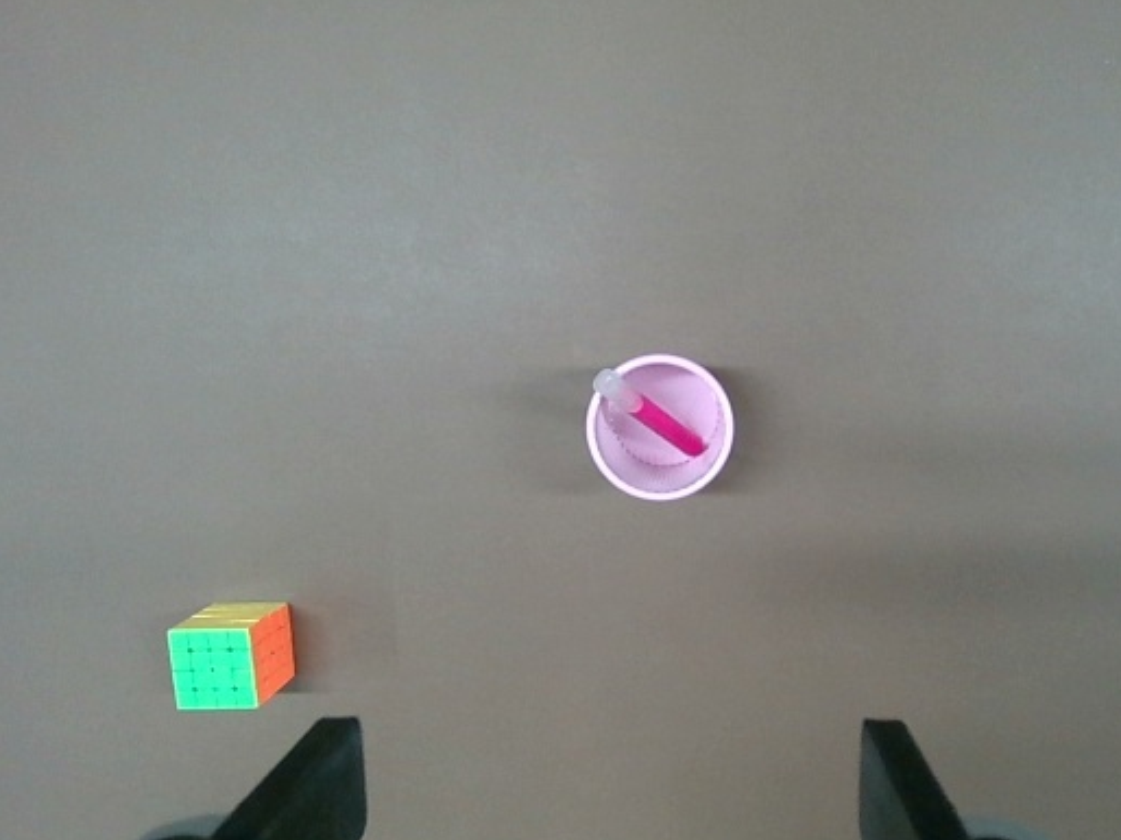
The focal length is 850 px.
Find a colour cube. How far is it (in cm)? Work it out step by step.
Position in the image: (232, 653)
Edges: (231, 603), (231, 708)
Size in the image = 708 - 603 = 105 px
Physical size ≈ 7.7 cm
Distance = focal length × physical size / size in the image = 850 × 7.7 / 105 = 62.3 cm
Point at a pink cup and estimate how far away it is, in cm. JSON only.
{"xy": [644, 465], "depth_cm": 59.7}
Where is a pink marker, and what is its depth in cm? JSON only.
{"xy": [609, 385], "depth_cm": 51.4}
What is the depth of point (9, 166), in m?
0.601
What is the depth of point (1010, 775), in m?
0.645
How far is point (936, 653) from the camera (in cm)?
63.3
